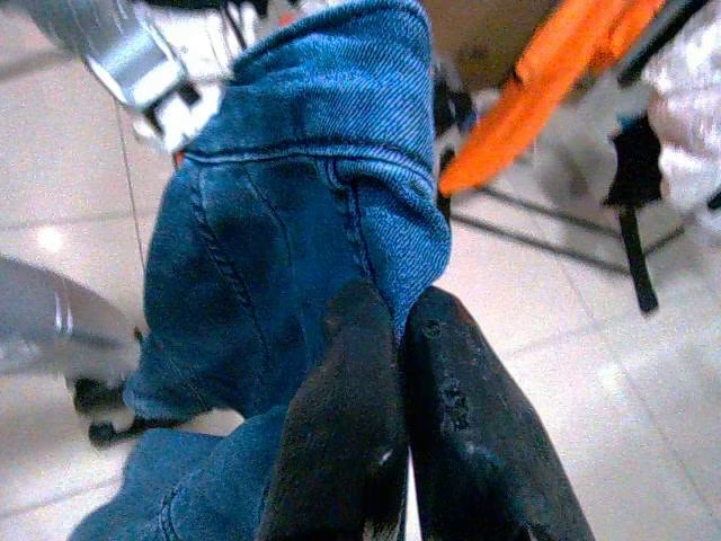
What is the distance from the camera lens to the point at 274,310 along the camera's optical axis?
15.3 cm

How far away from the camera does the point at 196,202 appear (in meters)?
0.149

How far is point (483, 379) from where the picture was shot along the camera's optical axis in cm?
6.6

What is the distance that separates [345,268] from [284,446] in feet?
0.157

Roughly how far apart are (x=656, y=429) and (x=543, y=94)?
0.826 meters

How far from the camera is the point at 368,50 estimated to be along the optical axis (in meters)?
0.105

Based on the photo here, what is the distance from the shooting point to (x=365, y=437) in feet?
0.185

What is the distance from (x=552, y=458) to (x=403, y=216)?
0.175ft

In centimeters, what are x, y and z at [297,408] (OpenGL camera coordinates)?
(-0.8, -2.0, -6.3)

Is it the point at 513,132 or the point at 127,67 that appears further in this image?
the point at 513,132

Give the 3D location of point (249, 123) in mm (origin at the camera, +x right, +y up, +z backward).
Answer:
(-29, 38, -122)

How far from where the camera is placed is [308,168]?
4.33 inches

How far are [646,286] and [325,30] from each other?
142.0 cm

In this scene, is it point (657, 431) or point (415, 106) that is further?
point (657, 431)

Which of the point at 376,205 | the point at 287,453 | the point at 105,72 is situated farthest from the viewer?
the point at 105,72

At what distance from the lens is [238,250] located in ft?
0.491

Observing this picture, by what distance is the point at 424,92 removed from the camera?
10.9cm

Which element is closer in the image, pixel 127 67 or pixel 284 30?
pixel 284 30

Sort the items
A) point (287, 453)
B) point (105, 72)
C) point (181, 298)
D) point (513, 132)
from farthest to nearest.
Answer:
1. point (513, 132)
2. point (105, 72)
3. point (181, 298)
4. point (287, 453)

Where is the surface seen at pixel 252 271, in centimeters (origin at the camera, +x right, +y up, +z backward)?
(-3.5, -0.2, -15.1)

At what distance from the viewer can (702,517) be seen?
1004mm

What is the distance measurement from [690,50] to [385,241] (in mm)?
1162

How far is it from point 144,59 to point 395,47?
0.931 feet
